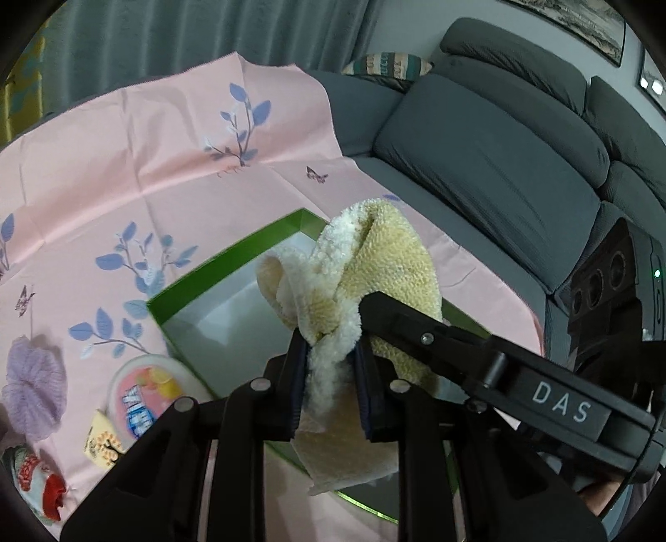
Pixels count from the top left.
what depth is the surface at (522, 155) at
(in centimeters)
48.3

How far away from the viewer does the surface at (152, 316) sit? (in centimeters)
15.6

Estimate, in the real 3D scene, the distance from the surface at (285, 433) to the surface at (319, 320). (in centimeters)
5.2

Estimate how far from the lens the surface at (319, 320) is. (in centimeters)
10.8

Calculate the distance from the surface at (522, 155) to the surface at (152, 316). (in centimeters)
79.2

Looking at this photo, what's the depth of the surface at (285, 433)? (in centimeters)
6.5

i need the depth for the surface at (203, 164)
(in centimeters)
41.3

